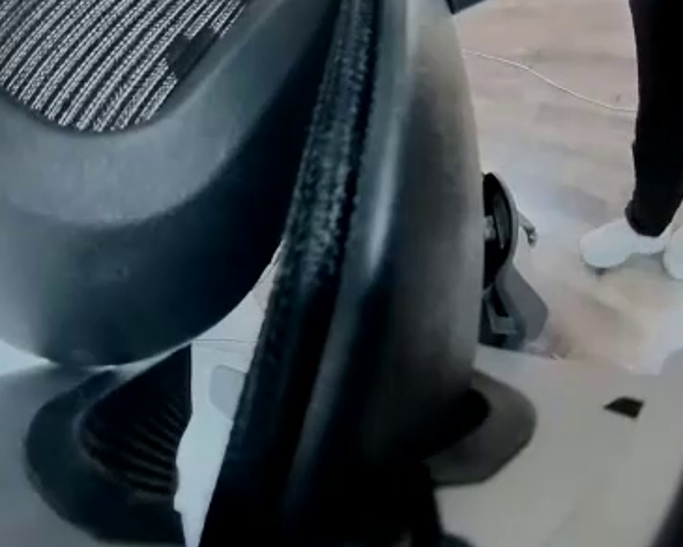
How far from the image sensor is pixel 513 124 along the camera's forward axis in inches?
36.39

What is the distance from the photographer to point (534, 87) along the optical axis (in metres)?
0.867

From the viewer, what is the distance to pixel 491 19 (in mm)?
988

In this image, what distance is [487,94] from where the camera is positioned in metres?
1.001

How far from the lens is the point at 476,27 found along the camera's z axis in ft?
3.424

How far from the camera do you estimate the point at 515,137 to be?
915mm
